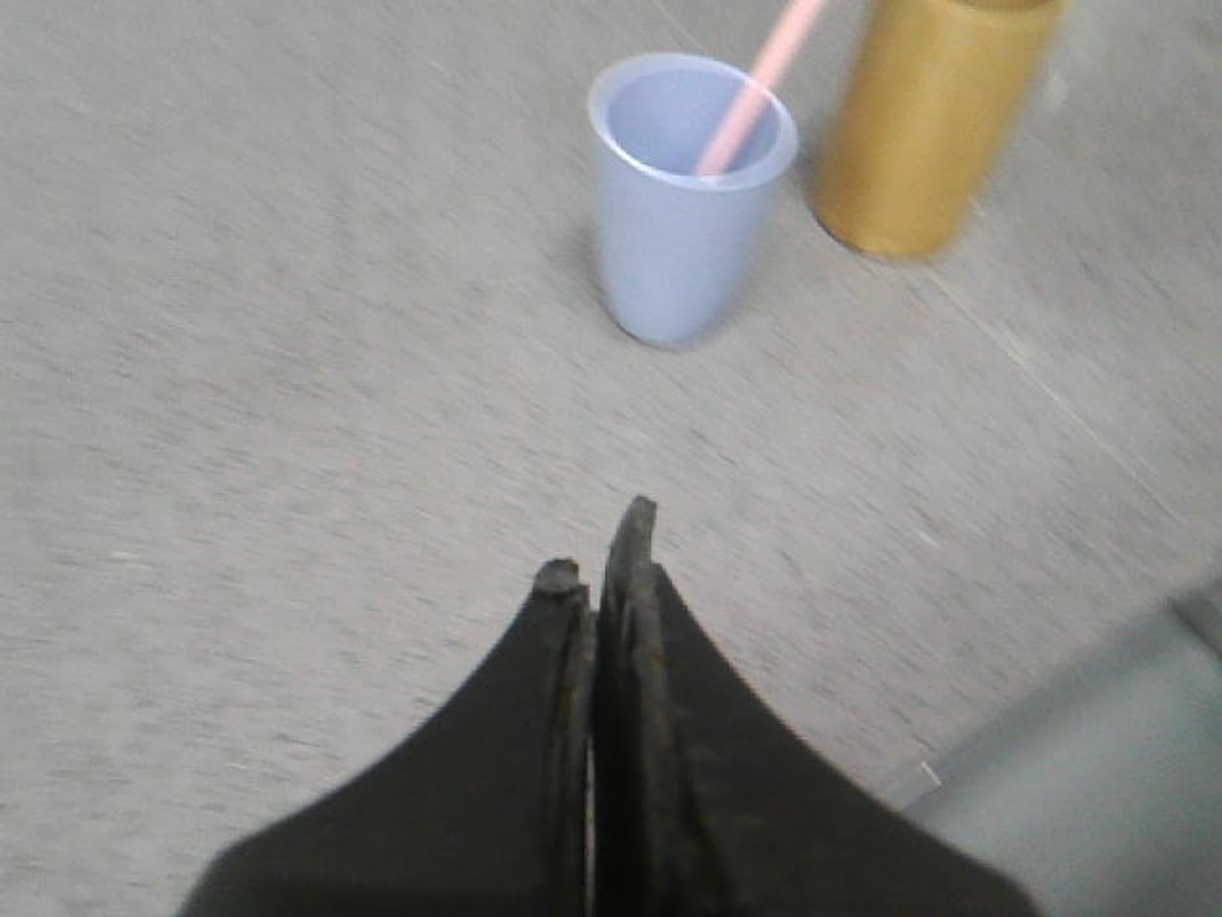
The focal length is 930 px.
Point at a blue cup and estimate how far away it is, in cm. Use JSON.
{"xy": [680, 230], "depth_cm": 36.6}
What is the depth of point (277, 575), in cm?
35.4
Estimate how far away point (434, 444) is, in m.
0.397
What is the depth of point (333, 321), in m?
0.433
